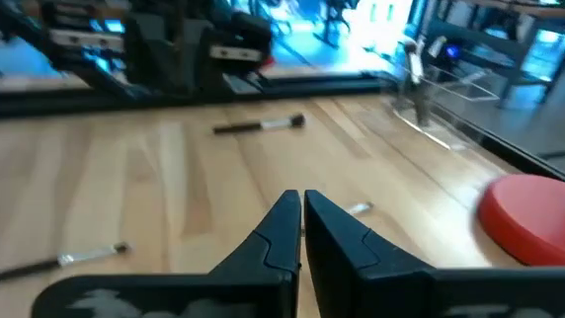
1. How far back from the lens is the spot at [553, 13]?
Approximately 2503 millimetres.
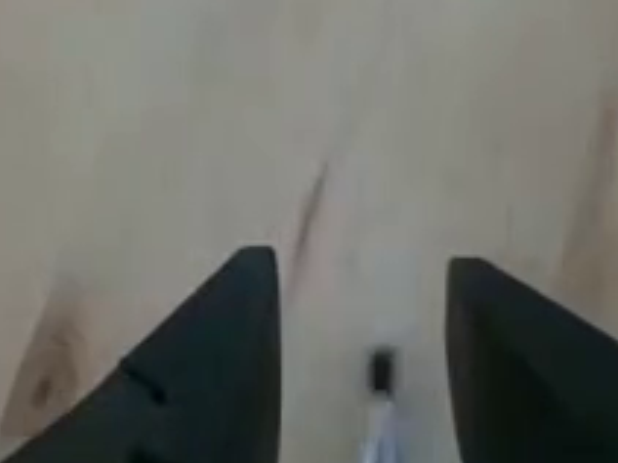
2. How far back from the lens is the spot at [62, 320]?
Approximately 128 millimetres.
